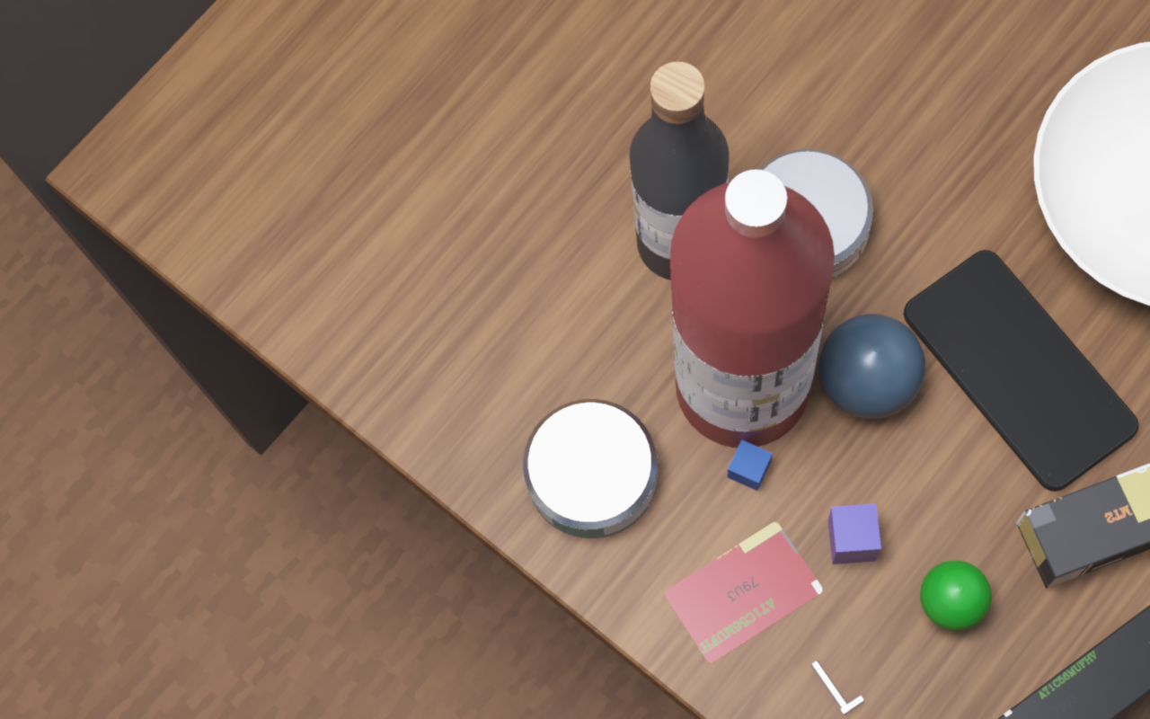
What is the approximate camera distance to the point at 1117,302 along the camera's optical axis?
1.232 m

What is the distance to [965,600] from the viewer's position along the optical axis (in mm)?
1136

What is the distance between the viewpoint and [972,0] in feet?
4.283

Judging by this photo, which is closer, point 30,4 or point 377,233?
point 30,4

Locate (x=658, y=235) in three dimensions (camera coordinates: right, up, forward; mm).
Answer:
(52, 78, 1187)

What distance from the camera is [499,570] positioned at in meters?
1.926

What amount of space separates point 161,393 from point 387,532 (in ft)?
0.960

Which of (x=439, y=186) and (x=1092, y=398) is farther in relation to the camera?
(x=439, y=186)

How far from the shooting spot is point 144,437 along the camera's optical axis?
1995 millimetres

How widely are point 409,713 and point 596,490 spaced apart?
0.780 metres

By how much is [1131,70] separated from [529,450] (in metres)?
0.468

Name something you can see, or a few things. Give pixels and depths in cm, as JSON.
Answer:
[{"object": "can", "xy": [590, 468], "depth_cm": 118.3}, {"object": "hex key", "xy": [835, 692], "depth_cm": 116.1}]

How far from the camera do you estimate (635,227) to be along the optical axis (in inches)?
48.46

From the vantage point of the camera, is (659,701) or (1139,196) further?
(659,701)

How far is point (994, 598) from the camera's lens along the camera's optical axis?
117.7cm

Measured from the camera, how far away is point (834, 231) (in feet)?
4.009

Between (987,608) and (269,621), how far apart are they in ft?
3.178

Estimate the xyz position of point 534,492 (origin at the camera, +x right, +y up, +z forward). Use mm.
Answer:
(-26, -83, 1182)
